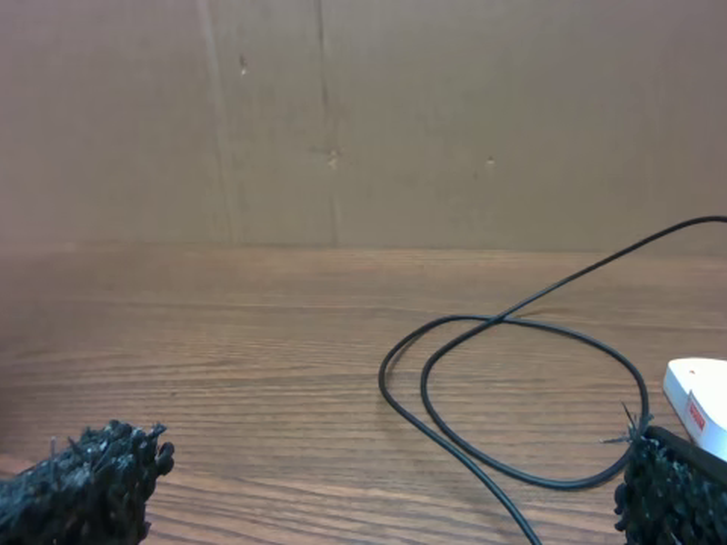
[request] I want to know how far pixel (376, 191) is from the camera.
[reply] 62.0 centimeters.
[request] For this image, is the camera closer to pixel (586, 298) or not, when compared with pixel (385, 359)?
[reply] Nope.
[request] What is the true 3D distance from pixel (385, 359) to pixel (408, 495)?
[reply] 13.5 centimeters.
